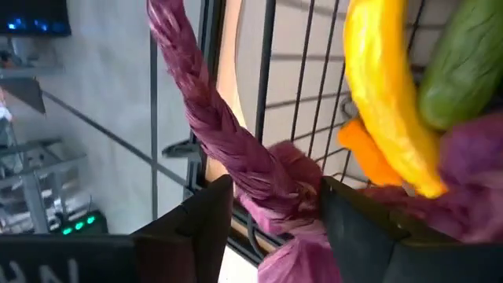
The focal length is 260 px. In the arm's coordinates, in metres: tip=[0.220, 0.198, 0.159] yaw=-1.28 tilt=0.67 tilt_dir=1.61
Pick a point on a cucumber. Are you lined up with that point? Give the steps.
Cucumber: pixel (464, 63)
Where the gripper would land if lowered straight down: (282, 185)
Gap right in the picture ≈ 0.059 m
Gap up in the picture ≈ 0.058 m
Picture right, in the arm's axes = (cos(yaw), sin(yaw)) = (cos(-1.28), sin(-1.28)) = (0.287, -0.958)
Picture up, in the arm's axes = (-sin(yaw), cos(yaw)) = (0.958, 0.287)
Move = gap right · picture right + gap up · picture up = 0.059 · (0.287, -0.958) + 0.058 · (0.958, 0.287) = (0.072, -0.040) m
New position = tip + move = (0.220, 0.198) + (0.072, -0.040) = (0.292, 0.158) m
Length of the move = √(0.072² + (-0.040)²) = 0.082 m
Lined up (within 0.02 m)? 0.082 ≥ 0.02, so no
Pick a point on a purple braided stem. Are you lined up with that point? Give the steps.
Purple braided stem: pixel (275, 185)
Where the gripper would land if lowered straight down: (282, 185)
Gap right in the picture ≈ -0.002 m
Gap up in the picture ≈ 0.001 m
Picture right, in the arm's axes = (cos(yaw), sin(yaw)) = (cos(-1.28), sin(-1.28)) = (0.287, -0.958)
Picture up, in the arm's axes = (-sin(yaw), cos(yaw)) = (0.958, 0.287)
Move = gap right · picture right + gap up · picture up = -0.002 · (0.287, -0.958) + 0.001 · (0.958, 0.287) = (0.000, 0.002) m
New position = tip + move = (0.220, 0.198) + (0.000, 0.002) = (0.220, 0.200) m
Length of the move = √(0.000² + 0.002²) = 0.002 m
Lined up (within 0.02 m)? 0.002 < 0.02, so yes
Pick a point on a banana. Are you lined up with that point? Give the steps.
Banana: pixel (385, 103)
Where the gripper would land if lowered straight down: (282, 185)
Gap right in the picture ≈ 0.018 m
Gap up in the picture ≈ 0.033 m
Picture right, in the arm's axes = (cos(yaw), sin(yaw)) = (cos(-1.28), sin(-1.28)) = (0.287, -0.958)
Picture up, in the arm's axes = (-sin(yaw), cos(yaw)) = (0.958, 0.287)
Move = gap right · picture right + gap up · picture up = 0.018 · (0.287, -0.958) + 0.033 · (0.958, 0.287) = (0.037, -0.008) m
New position = tip + move = (0.220, 0.198) + (0.037, -0.008) = (0.257, 0.190) m
Length of the move = √(0.037² + (-0.008)²) = 0.038 m
Lined up (within 0.02 m)? 0.038 ≥ 0.02, so no
